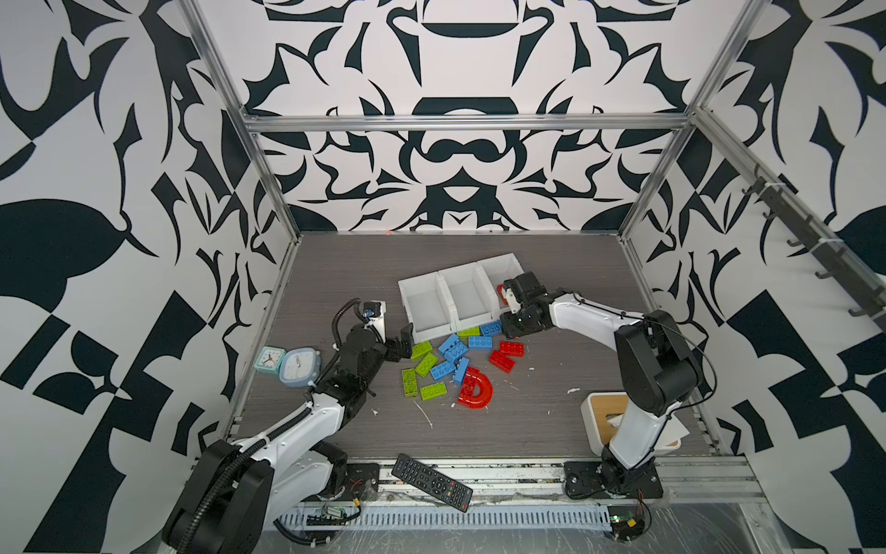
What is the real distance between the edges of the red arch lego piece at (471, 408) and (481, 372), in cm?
9.1
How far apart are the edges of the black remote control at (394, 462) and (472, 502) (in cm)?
18.2
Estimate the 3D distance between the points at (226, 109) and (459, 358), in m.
0.881
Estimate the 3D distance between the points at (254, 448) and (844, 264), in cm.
93.4
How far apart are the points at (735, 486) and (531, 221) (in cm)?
87.6
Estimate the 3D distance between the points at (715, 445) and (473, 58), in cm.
110.3
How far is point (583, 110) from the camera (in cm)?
95.5
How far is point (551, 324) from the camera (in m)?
0.710
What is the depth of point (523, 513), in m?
0.723
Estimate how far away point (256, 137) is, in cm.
98.9
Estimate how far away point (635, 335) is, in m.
0.509
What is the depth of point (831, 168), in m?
0.617
